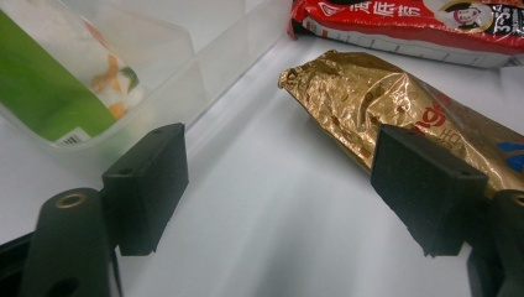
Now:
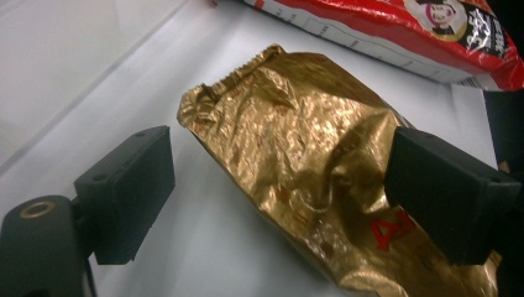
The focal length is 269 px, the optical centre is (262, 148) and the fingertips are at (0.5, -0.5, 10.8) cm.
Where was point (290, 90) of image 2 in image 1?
[338, 67]
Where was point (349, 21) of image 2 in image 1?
[389, 33]
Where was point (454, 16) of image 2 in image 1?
[479, 15]
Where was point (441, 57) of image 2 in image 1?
[472, 46]
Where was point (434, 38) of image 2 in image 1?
[460, 33]
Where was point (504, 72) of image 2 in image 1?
out of view
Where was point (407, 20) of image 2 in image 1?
[434, 24]
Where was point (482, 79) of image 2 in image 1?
[521, 58]
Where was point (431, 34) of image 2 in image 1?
[457, 30]
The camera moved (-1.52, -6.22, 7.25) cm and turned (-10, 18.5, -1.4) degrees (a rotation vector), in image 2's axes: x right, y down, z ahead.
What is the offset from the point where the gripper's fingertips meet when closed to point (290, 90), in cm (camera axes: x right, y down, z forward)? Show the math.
In image 1: (338, 67)
Lens distortion: small
Without the rotation = (338, 67) rotated by (10, -18.5, 1.4) degrees = (254, 17)
Parallax in y = 17 - 90 = -73 px
Pixels from centre = 17 - 148 = -131 px
Depth = (focal length × move down - pixels from centre × move ahead) / parallax = (269 × (-6.22) - (-131) × 7.25) / (-73) = (-1673.18 - (-949.75)) / (-73) = -723.43 / (-73) = 9.9 cm
Right of the camera = (x - centre x) × depth / focal length = (290 - 262) × 9.9 / 269 = 1.0 cm
Down from the camera = (y - centre y) × depth / focal length = (90 - 148) × 9.9 / 269 = -2.1 cm
Offset = (right, down, depth) - fingertips = (1.0, -2.1, 9.9) - (0.5, -0.5, 10.8) = (0.5, -1.6, -0.9) cm
If I closed now, would that point be between the fingertips? no
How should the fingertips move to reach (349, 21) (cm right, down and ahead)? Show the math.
In image 1: (389, 33)
Lens distortion: small
Without the rotation = (389, 33) rotated by (10, -18.5, 1.4) degrees = (304, -11)
Parallax in x = 304 - 349 = -45 px
Pixels from centre = 304 - 262 = 42 px
Depth = (focal length × move right - pixels from centre × move ahead) / parallax = (269 × (-1.52) - 42 × 7.25) / (-45) = (-408.88 - 304.5) / (-45) = -713.38 / (-45) = 15.9 cm
Right of the camera = (x - centre x) × depth / focal length = (349 - 262) × 15.9 / 269 = 5.1 cm
Down from the camera = (y - centre y) × depth / focal length = (21 - 148) × 15.9 / 269 = -7.5 cm
Offset = (right, down, depth) - fingertips = (5.1, -7.5, 15.9) - (0.5, -0.5, 10.8) = (4.6, -7.0, 5.1) cm
If I closed now, would that point be between the fingertips? no
